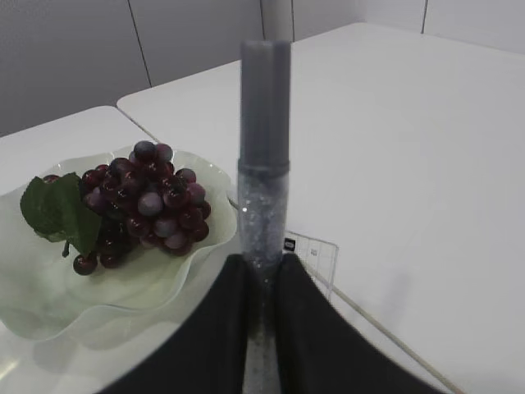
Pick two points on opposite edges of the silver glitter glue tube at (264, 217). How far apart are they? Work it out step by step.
Actual size: about 1.2 cm
Edges: (239, 217), (286, 217)
Apparent size = 286 - 239 = 47 px
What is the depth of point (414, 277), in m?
0.317
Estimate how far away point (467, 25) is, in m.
0.742
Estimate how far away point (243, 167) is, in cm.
9.8
